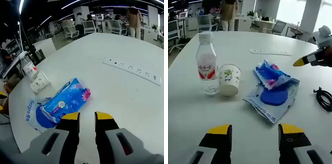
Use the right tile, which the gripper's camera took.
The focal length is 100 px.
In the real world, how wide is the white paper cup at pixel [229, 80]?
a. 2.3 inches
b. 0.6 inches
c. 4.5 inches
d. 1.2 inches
a
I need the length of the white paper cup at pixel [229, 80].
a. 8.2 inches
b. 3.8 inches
b
